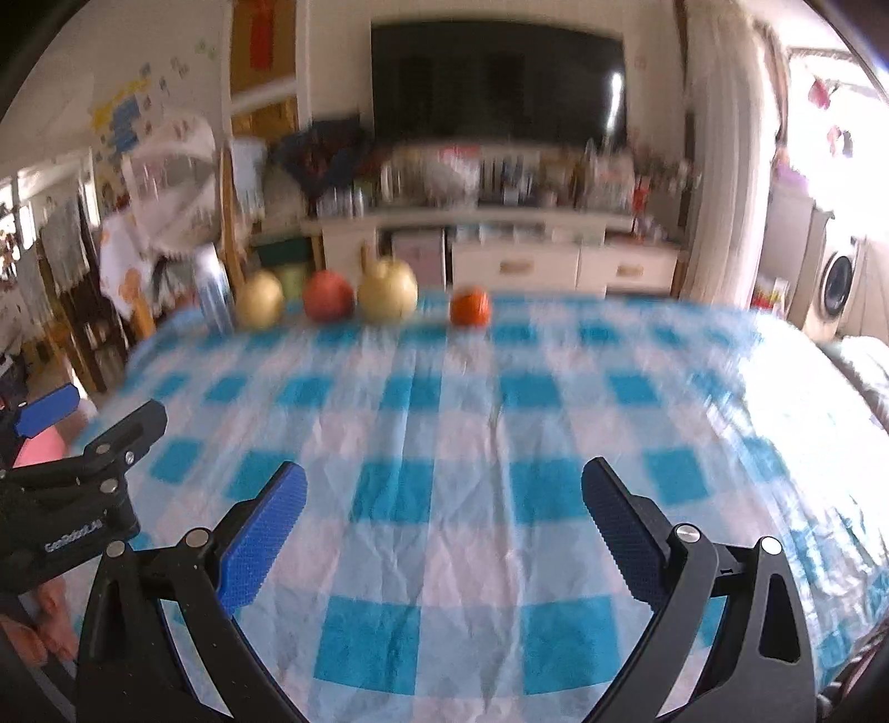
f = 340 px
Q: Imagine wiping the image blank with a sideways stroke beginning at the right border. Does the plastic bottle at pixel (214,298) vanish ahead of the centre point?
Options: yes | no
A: no
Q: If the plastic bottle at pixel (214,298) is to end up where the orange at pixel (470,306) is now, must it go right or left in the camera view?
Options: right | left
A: right
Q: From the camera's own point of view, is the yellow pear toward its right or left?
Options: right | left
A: left
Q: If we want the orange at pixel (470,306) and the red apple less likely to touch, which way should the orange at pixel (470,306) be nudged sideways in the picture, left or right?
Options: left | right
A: right
